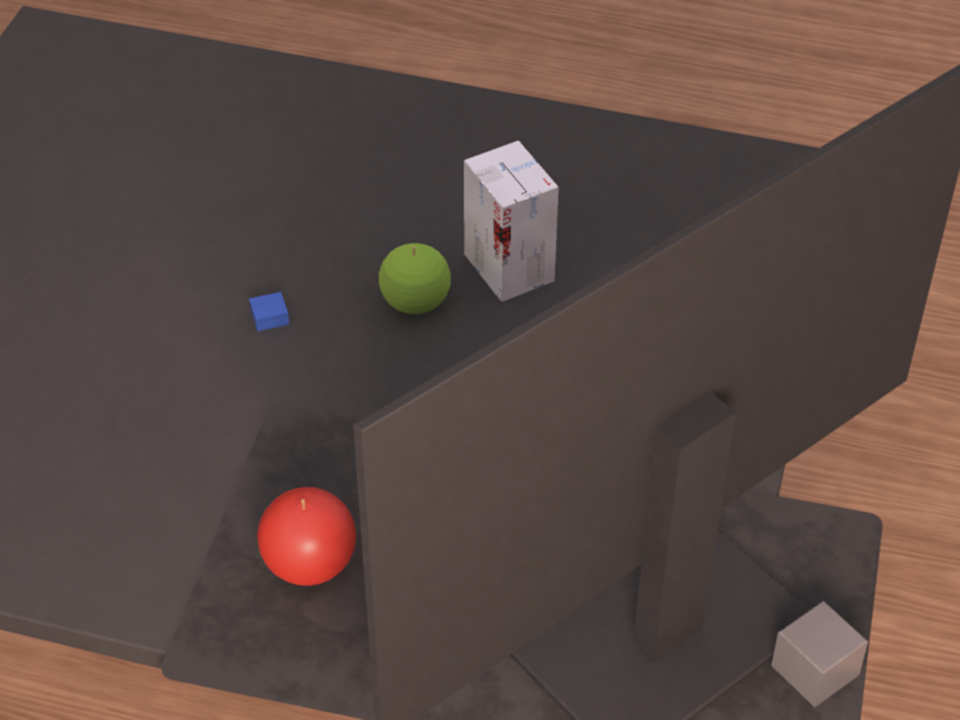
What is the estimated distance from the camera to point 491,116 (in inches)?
79.29

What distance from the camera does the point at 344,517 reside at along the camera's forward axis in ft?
5.135

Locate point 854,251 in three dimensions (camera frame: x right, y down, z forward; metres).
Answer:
(0.276, -0.080, 1.389)

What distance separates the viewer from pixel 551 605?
1.406 metres

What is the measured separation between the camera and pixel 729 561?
160.0 centimetres

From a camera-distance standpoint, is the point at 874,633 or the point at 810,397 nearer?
the point at 810,397

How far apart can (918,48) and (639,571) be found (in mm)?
1880

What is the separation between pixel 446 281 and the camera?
1.787 m

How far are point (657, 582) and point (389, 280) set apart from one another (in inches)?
18.18

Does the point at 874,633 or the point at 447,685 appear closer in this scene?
the point at 447,685

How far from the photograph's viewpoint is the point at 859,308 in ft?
4.764

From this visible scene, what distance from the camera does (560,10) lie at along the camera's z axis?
329.1 cm

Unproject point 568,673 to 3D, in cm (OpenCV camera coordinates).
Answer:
(7.2, 25.4, 152.4)

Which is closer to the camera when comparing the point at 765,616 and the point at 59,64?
the point at 765,616

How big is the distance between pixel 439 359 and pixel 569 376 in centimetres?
55.8

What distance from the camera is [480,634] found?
135.9 cm

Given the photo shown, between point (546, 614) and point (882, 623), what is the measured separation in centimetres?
111.9
